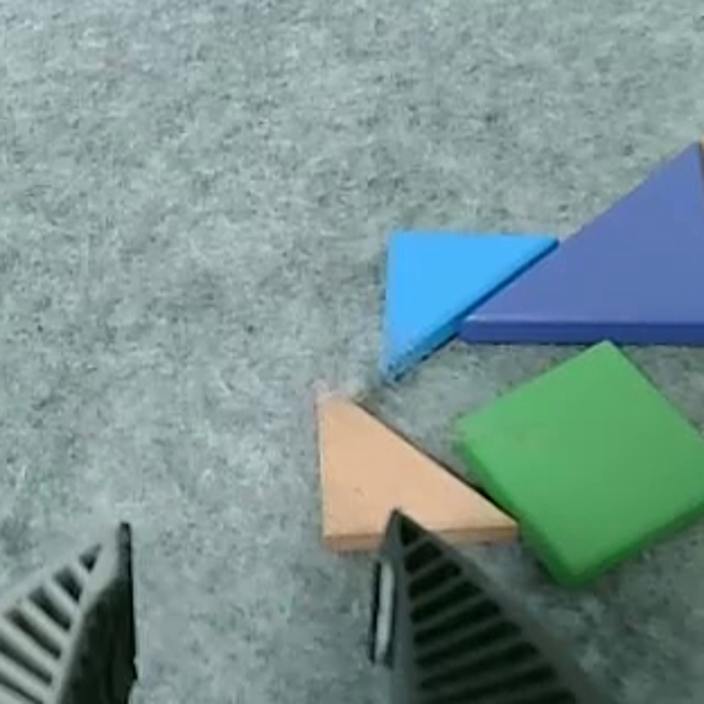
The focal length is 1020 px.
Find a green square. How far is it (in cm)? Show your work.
Pixel: (585, 452)
Edge pixels: (546, 372), (645, 547)
Size in the image = √((645 − 546)² + (547 − 372)²) = 201 px
Actual size ≈ 3.3 cm
Depth = focal length × actual size / size in the image = 1020 × 3.3 / 201 = 16.7 cm
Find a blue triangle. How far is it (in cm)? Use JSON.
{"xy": [635, 278], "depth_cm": 19.3}
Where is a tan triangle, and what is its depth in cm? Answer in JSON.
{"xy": [373, 470], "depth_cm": 17.9}
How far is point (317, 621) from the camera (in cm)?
16.8
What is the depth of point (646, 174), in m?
0.211
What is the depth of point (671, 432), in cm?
17.1
